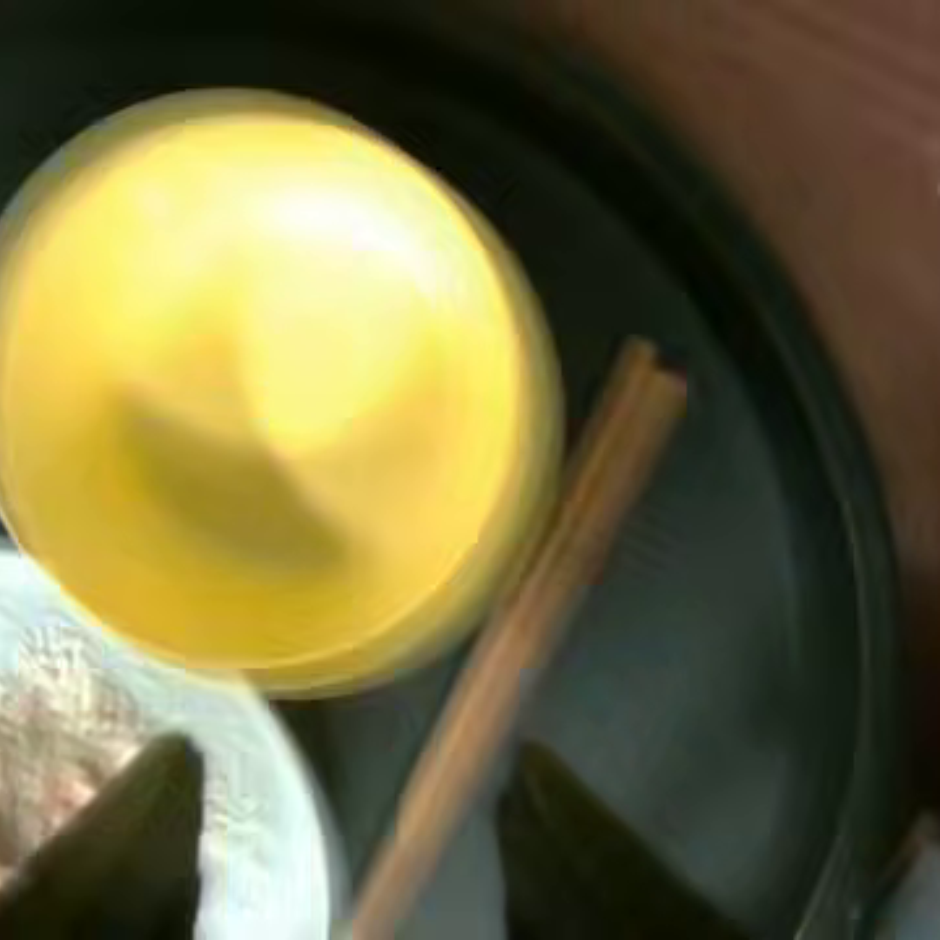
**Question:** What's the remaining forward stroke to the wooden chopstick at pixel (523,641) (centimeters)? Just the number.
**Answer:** 11.2

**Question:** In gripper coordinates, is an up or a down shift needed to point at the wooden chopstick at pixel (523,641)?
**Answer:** down

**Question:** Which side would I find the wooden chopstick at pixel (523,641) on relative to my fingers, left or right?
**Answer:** right

